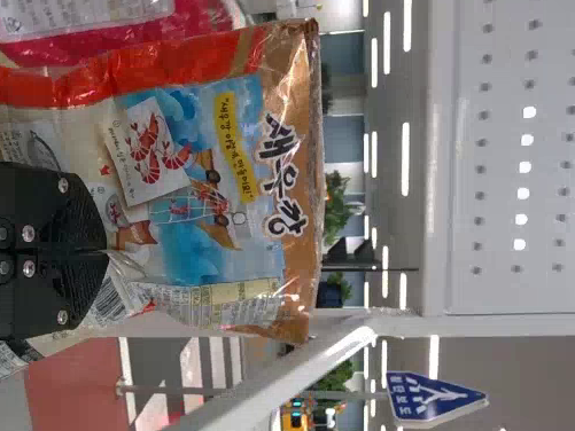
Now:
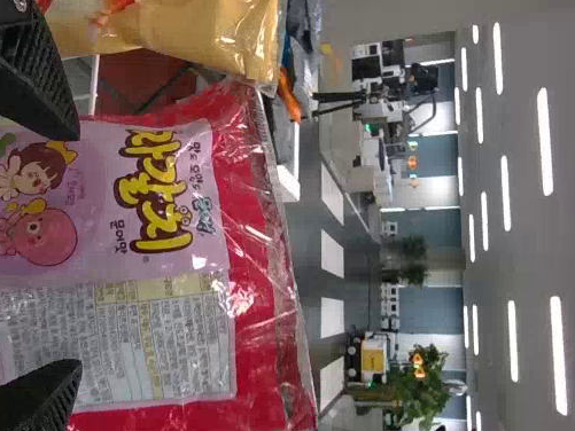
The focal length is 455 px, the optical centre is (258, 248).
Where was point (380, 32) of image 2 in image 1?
out of view
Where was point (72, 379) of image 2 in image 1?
on the gripper
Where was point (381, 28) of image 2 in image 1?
out of view
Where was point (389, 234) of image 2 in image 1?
hidden
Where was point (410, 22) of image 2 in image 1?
out of view
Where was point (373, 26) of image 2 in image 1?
out of view
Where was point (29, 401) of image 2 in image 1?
on the gripper
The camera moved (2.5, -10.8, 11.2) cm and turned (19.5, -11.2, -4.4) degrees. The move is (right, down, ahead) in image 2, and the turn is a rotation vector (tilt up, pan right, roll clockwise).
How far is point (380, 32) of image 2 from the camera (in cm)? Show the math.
Same point in image 1: out of view, so can't triangulate
Depth ~ 217.9 cm
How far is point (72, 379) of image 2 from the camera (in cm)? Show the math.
Same point in image 1: it moves with the camera, so can't triangulate
Depth ~ 15.6 cm
